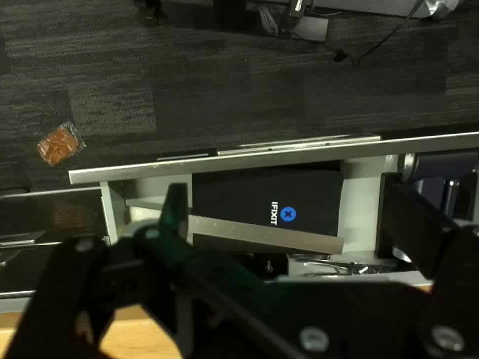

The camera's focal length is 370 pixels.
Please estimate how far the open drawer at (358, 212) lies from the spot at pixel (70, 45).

Best guess: 116.0 cm.

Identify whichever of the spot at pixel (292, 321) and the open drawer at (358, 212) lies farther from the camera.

That's the open drawer at (358, 212).

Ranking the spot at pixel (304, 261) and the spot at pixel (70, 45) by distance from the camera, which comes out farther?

That would be the spot at pixel (70, 45).

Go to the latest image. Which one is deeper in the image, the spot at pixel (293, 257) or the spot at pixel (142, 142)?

My answer is the spot at pixel (142, 142).

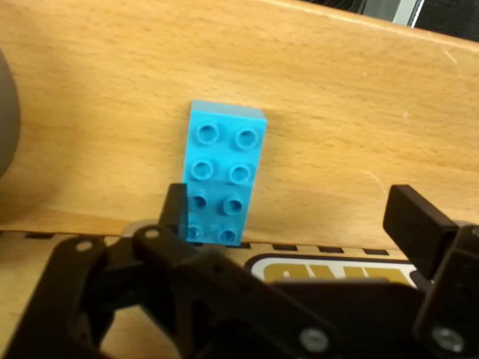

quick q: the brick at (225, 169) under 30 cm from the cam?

yes

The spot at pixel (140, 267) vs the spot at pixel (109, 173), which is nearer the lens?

The nearer one is the spot at pixel (140, 267).

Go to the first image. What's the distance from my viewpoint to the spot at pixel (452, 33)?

It's roughly 122.1 cm from the lens.

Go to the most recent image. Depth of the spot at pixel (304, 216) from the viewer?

The depth is 18.9 cm.

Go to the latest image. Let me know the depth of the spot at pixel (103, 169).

About 16.6 cm.

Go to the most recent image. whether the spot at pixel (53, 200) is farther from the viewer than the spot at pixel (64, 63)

yes

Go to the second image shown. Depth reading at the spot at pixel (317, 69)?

Looks like 15.6 cm.

